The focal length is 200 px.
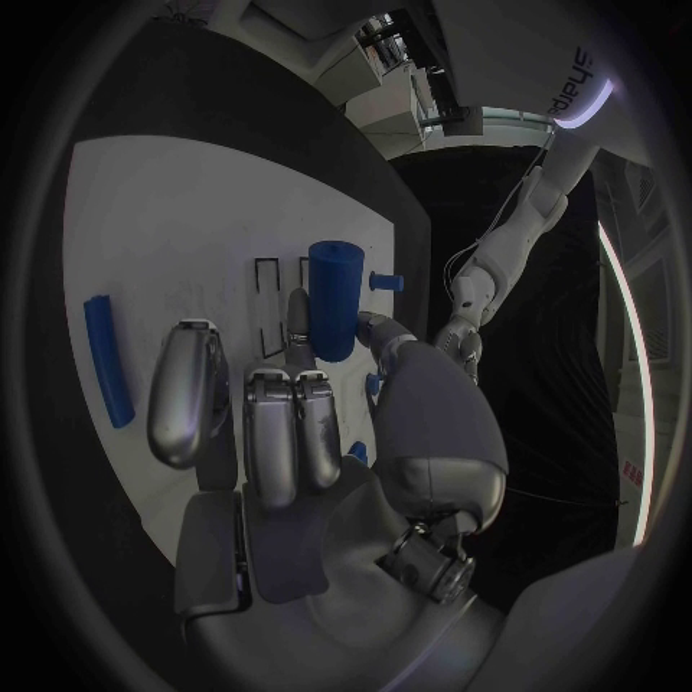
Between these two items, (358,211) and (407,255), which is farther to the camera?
(407,255)

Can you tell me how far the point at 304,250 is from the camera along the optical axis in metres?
0.159

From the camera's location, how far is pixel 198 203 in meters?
0.086

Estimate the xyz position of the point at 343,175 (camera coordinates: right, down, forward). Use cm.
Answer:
(0.4, -15.4, 18.9)

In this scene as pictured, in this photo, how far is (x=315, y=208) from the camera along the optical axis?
0.162 metres

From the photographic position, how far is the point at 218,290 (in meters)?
0.106

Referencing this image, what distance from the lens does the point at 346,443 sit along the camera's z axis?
26.6cm

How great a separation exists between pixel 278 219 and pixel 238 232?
0.036 meters

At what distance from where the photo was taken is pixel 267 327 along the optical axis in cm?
13.0

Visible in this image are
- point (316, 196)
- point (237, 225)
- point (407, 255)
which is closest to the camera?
point (237, 225)

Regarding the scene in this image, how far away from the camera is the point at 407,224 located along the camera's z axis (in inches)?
14.51

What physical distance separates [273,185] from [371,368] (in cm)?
23.1

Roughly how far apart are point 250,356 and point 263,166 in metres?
0.114

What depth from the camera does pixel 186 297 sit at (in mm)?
90

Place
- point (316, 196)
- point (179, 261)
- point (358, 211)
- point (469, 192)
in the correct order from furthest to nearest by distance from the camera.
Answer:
point (469, 192)
point (358, 211)
point (316, 196)
point (179, 261)

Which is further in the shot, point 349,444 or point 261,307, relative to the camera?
point 349,444

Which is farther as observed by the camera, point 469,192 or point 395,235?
point 469,192

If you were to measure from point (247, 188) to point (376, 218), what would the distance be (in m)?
0.198

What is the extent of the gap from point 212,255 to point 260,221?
4.1 centimetres

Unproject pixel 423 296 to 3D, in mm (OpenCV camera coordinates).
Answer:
(238, -113, 527)

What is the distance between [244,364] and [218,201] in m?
0.090

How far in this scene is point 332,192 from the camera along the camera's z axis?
17.7cm

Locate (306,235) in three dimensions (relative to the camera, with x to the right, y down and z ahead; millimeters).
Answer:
(-30, -76, 158)
